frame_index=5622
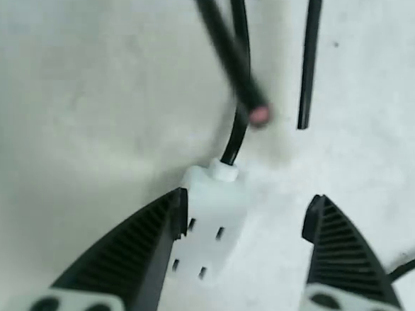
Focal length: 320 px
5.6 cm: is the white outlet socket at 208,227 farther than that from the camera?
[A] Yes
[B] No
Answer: [A] Yes
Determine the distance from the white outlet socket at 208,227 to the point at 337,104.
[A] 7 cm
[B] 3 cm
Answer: [A] 7 cm
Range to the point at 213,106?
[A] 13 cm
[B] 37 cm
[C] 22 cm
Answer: [A] 13 cm
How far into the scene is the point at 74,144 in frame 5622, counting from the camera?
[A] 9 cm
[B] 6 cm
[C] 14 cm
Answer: [C] 14 cm
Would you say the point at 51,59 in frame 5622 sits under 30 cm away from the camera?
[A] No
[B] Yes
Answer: [B] Yes
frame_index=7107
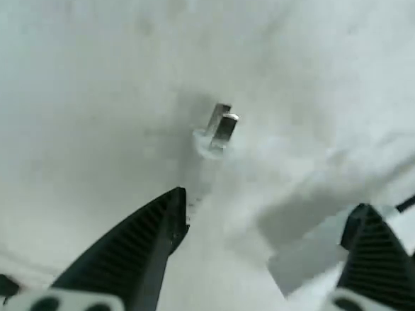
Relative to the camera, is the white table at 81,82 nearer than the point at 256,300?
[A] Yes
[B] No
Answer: [A] Yes
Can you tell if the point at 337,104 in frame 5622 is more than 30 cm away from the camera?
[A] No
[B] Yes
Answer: [A] No
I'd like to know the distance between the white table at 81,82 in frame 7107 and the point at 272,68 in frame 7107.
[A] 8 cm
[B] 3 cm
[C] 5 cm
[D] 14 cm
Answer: [A] 8 cm
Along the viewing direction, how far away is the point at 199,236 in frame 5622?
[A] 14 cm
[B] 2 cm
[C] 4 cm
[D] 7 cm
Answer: [A] 14 cm
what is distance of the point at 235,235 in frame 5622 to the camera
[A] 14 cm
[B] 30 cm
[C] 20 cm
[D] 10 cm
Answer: [A] 14 cm
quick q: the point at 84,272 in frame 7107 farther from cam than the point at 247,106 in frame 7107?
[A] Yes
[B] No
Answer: [B] No
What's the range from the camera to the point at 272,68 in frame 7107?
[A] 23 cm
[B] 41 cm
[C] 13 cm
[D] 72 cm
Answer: [C] 13 cm
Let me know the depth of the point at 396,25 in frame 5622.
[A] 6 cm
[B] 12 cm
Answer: [B] 12 cm
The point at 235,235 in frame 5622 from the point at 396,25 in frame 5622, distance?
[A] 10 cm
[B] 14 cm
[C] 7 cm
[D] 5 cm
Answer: [A] 10 cm
